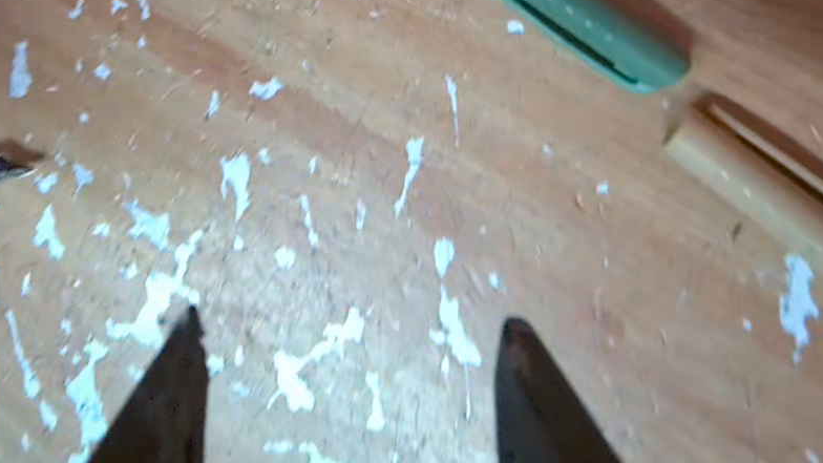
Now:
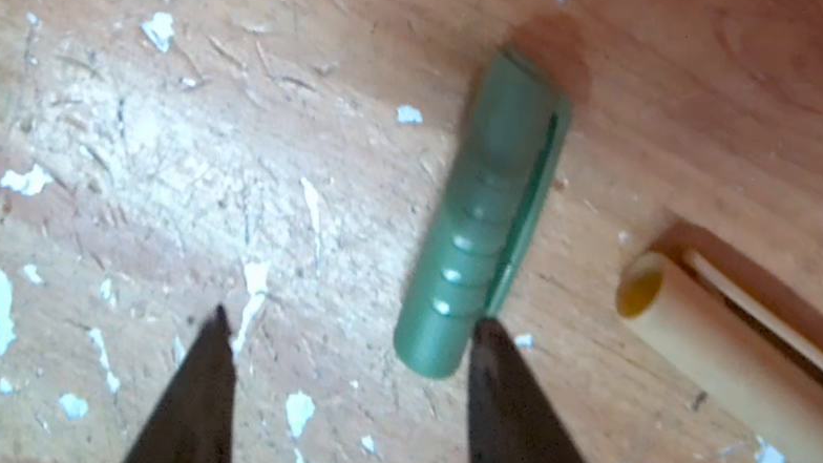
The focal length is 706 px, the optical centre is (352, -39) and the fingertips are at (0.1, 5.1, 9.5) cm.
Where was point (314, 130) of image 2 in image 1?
[453, 41]
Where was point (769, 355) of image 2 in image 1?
[779, 176]
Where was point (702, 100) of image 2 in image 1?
[708, 3]
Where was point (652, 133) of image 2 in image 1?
[676, 29]
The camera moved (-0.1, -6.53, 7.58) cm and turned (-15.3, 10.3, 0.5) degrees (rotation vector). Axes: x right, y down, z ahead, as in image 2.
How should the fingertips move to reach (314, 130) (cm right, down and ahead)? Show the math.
Same point in image 1: (453, 41)
Lens distortion: small
With the camera's turn undone = (453, 41) rotated by (15.3, -10.3, -0.5) degrees = (325, -149)
Shift in y = -149 - 130 = -279 px
Pixels from centre = -149 - (-39) = -110 px
Depth = (focal length × move down - pixels from centre × move ahead) / shift = (706 × (-6.53) - (-110) × 7.58) / (-279) = (-4610.18 - (-833.8)) / (-279) = -3776.38 / (-279) = 13.5 cm
Right of the camera ≈ -0.7 cm
Down from the camera ≈ 3.0 cm
Offset = (right, down, depth) - fingertips = (-0.7, 3.0, 13.5) - (0.1, 5.1, 9.5) = (-0.8, -2.1, 4.0) cm
If I closed now, would that point be between the fingertips? no
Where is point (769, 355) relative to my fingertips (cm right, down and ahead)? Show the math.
Same point in image 1: (779, 176)
Lens distortion: small
With the camera's turn undone = (779, 176) rotated by (15.3, -10.3, -0.5) degrees = (609, -31)
Shift in y = -31 - 355 = -386 px
Pixels from centre = -31 - (-39) = 8 px
Depth = (focal length × move down - pixels from centre × move ahead) / shift = (706 × (-6.53) - 8 × 7.58) / (-386) = (-4610.18 - 60.64) / (-386) = -4670.82 / (-386) = 12.1 cm
Right of the camera ≈ 7.2 cm
Down from the camera ≈ 6.3 cm
Offset = (right, down, depth) - fingertips = (7.2, 6.3, 12.1) - (0.1, 5.1, 9.5) = (7.1, 1.2, 2.6) cm
If I closed now, would that point be between the fingertips? no
